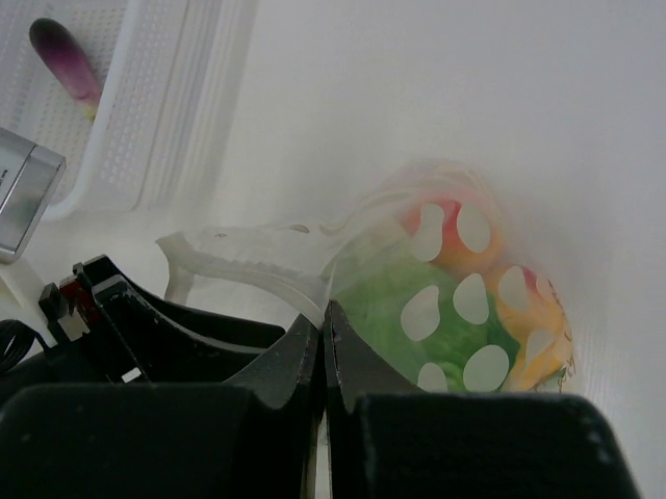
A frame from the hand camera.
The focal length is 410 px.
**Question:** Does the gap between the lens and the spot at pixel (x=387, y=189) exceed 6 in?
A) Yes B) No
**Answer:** A)

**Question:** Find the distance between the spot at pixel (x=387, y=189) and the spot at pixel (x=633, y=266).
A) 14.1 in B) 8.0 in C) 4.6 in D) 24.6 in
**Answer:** B)

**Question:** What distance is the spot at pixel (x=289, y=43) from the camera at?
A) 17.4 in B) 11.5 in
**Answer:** A)

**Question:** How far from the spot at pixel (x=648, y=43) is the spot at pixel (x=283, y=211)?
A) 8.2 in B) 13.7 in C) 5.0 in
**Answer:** B)

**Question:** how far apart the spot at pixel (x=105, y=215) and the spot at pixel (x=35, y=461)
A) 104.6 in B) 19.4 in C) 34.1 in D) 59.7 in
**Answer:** B)

